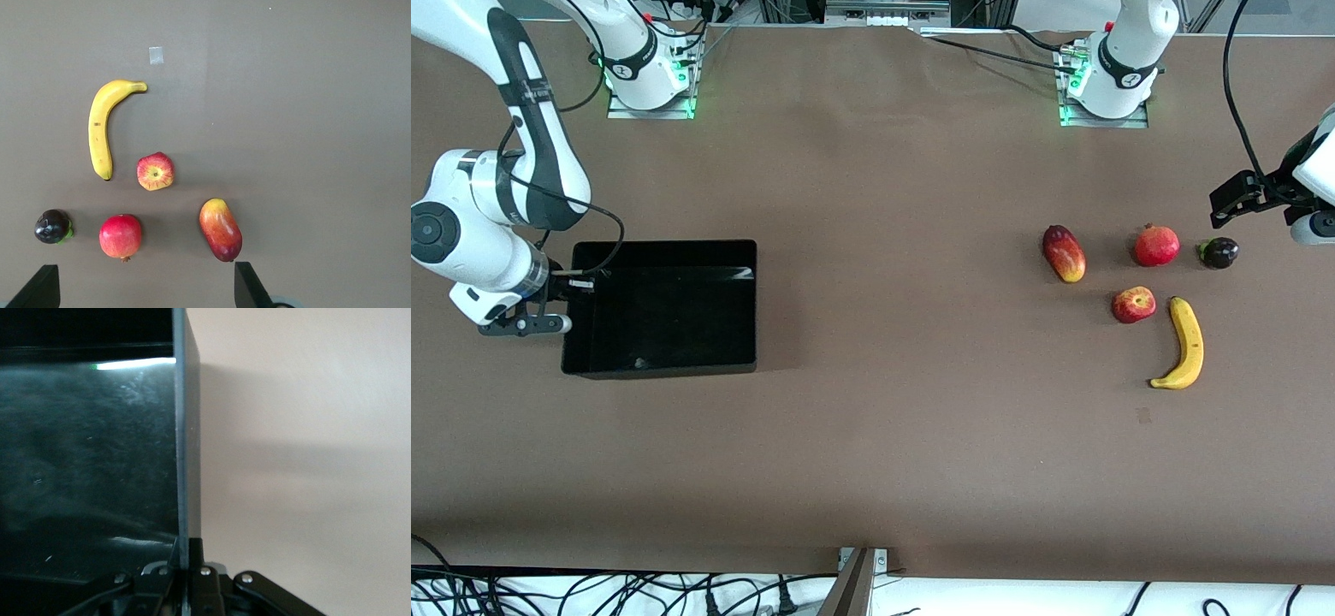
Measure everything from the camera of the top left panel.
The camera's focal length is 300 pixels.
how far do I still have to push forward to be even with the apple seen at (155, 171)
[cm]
about 34.8 cm
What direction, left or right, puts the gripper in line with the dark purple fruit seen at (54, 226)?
left
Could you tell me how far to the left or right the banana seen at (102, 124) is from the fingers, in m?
left: 0.106 m
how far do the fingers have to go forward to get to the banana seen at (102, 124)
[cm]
about 37.0 cm
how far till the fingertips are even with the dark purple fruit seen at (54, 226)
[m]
about 0.368 m
